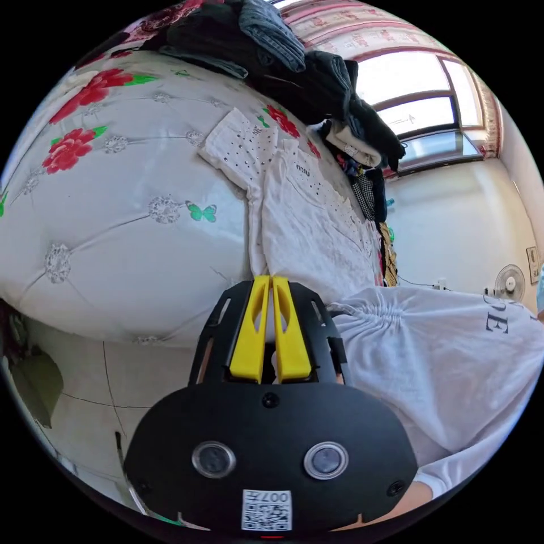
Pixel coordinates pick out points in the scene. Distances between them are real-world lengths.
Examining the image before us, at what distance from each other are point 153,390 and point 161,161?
0.869 feet

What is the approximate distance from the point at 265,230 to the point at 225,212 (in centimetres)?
6.4

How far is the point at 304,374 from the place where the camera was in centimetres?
6.1

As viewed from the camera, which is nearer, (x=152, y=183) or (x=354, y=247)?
(x=152, y=183)

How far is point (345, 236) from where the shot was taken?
481mm

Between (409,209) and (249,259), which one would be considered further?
(409,209)

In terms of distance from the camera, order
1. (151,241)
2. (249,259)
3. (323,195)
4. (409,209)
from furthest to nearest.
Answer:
1. (409,209)
2. (323,195)
3. (249,259)
4. (151,241)

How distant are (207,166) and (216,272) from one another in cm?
15.9

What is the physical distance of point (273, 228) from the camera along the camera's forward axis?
0.245m

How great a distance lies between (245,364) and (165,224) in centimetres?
16.1

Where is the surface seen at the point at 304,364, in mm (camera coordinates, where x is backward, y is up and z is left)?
(-64, -38, -14)

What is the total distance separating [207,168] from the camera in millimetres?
189

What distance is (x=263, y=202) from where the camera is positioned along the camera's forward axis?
0.245 meters

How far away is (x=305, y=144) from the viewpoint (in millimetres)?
447

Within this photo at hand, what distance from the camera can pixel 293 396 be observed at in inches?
1.85

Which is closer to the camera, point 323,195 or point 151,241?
point 151,241

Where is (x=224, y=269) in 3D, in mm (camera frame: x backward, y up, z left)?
(-189, 10, 59)

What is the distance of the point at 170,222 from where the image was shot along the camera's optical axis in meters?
0.147

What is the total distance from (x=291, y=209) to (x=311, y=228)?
6.9cm

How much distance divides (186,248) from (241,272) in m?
0.075

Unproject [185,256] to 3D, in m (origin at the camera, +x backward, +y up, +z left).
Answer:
(-0.156, 0.022, 0.095)

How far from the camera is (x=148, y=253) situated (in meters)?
0.128

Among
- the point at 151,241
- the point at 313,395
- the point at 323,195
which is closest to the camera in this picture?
the point at 313,395
